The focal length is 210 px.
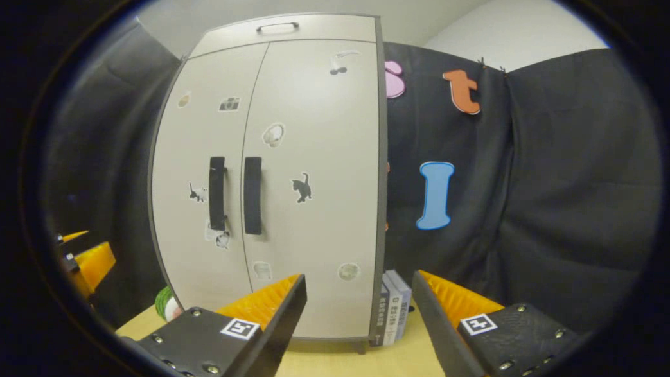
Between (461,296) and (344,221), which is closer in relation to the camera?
(461,296)

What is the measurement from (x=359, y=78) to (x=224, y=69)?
0.32m

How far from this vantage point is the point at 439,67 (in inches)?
27.41

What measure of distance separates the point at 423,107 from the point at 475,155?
31.6 cm

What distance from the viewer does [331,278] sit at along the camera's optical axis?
0.37 meters

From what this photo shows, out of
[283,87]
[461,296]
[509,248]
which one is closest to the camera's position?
[461,296]

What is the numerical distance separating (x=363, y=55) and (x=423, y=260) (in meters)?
0.85

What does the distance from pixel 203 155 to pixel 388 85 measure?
2.386 feet

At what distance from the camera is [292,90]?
0.36 metres

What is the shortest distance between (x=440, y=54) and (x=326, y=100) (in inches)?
32.43

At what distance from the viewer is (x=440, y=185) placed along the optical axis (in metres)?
0.72

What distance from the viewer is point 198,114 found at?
0.35 metres

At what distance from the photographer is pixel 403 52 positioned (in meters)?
0.72

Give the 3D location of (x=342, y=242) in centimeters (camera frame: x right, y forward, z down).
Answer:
(1.2, 36.7, 11.3)

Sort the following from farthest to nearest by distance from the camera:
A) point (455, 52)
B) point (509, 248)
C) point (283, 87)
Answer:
point (455, 52)
point (509, 248)
point (283, 87)

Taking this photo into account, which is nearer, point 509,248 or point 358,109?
point 358,109

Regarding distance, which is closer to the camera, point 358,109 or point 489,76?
point 358,109

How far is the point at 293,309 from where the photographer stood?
11.0 centimetres

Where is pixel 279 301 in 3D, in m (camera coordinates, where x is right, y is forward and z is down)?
(-0.036, 0.105, 0.078)

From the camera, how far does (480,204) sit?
2.233 feet

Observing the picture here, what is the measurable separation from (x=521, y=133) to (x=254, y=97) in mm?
1007

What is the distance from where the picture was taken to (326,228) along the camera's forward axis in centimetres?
36.6

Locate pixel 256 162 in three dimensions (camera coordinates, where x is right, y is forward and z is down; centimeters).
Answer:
(-13.8, 33.8, -5.2)
